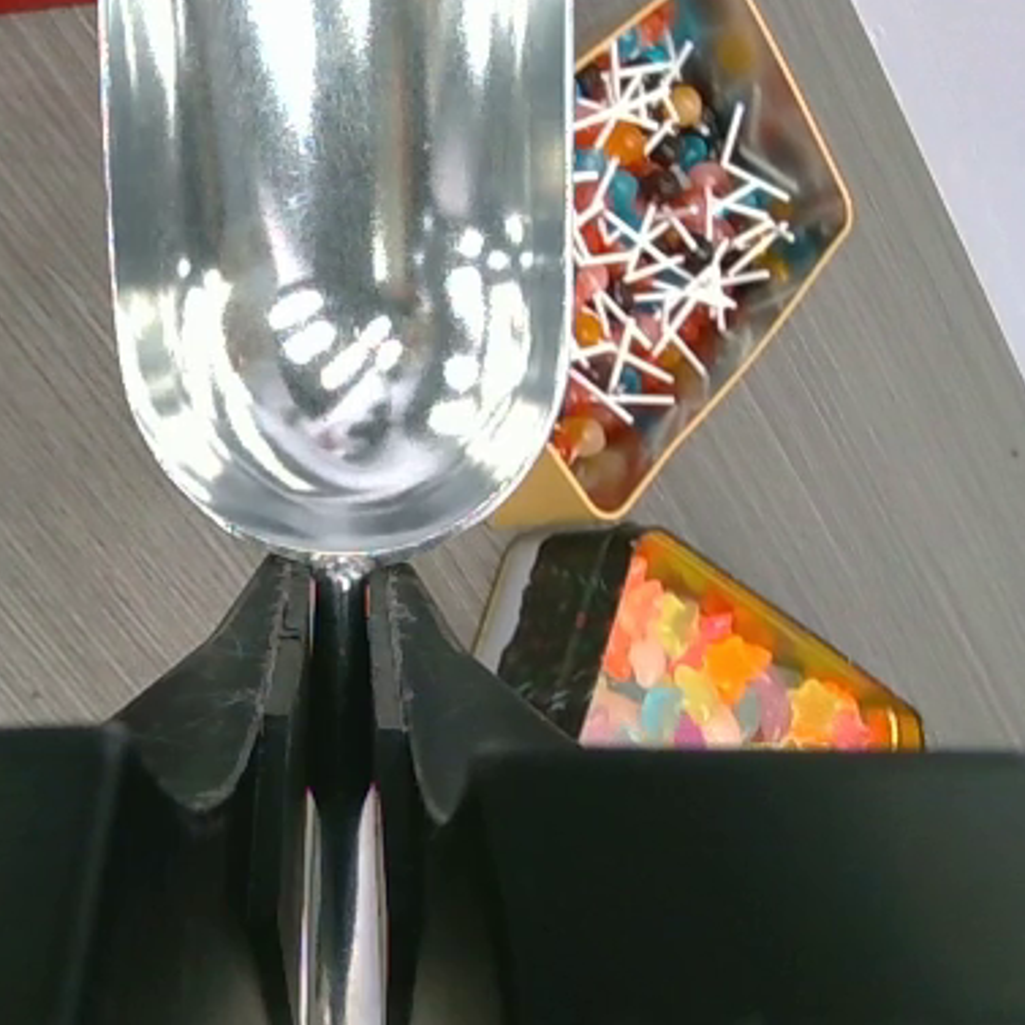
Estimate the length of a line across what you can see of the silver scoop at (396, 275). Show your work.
True span ≈ 5.5 cm
Endpoints: (112, 275), (566, 275)
Apparent span = 566 - 112 = 454 px
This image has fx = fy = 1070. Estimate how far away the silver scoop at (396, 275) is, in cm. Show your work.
Distance from the camera = focal length × true span / apparent span = 1070 × 5.5 / 454 = 13.0 cm
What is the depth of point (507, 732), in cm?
8.6
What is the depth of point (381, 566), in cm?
13.7
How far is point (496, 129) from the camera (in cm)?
12.6
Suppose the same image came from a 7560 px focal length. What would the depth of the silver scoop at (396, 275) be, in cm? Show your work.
Distance from the camera = focal length × true span / apparent span = 7560 × 5.5 / 454 = 91.6 cm
